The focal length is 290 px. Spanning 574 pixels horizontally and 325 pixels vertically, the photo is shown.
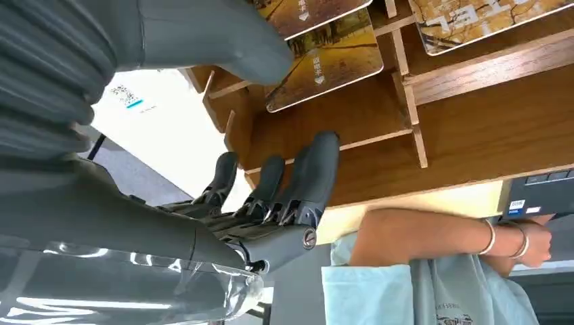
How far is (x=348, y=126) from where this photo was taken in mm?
171

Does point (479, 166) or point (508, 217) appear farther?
point (508, 217)

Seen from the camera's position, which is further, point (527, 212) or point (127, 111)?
point (527, 212)

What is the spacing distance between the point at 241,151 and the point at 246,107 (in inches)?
1.34

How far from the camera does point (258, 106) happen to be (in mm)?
215

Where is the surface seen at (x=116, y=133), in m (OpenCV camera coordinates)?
(-0.179, -0.033, 0.303)

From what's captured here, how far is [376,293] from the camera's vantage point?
15.29 inches

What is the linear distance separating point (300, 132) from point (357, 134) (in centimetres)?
3.8

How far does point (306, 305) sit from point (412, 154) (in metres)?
0.916

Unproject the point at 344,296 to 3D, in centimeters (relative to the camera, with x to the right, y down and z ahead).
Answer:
(7.6, 17.6, 39.0)

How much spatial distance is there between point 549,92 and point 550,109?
0.043ft

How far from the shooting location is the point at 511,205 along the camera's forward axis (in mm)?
425

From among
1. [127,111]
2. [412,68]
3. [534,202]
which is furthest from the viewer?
[534,202]

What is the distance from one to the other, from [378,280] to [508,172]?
0.290 metres

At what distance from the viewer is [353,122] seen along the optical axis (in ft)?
0.563

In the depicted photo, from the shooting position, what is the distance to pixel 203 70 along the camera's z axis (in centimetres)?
15.9

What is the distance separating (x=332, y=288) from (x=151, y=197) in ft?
5.491

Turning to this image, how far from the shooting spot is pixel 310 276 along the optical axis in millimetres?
1025

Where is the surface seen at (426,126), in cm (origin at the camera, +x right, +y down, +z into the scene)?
(8.7, -2.4, 18.3)

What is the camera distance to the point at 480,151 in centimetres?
15.9

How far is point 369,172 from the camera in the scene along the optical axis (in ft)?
0.590

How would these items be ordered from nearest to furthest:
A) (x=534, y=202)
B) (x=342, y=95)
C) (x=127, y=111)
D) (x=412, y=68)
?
(x=412, y=68) → (x=342, y=95) → (x=127, y=111) → (x=534, y=202)
